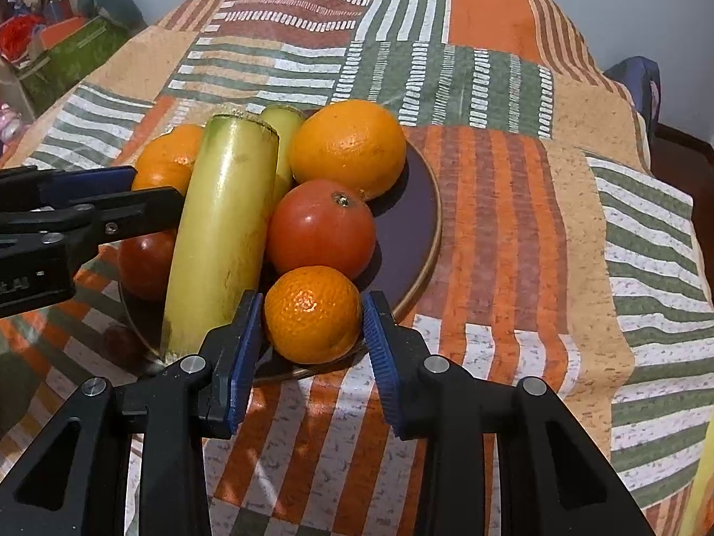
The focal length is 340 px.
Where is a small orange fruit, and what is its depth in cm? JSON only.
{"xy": [312, 307], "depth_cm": 11.2}
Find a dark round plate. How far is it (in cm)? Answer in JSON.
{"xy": [407, 217], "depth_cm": 16.5}
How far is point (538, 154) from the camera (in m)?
0.188
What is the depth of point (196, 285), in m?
0.117
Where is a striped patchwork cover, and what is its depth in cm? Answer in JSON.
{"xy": [567, 276], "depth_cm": 13.2}
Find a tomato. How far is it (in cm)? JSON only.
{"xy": [320, 224], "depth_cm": 13.1}
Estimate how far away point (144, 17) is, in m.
1.215
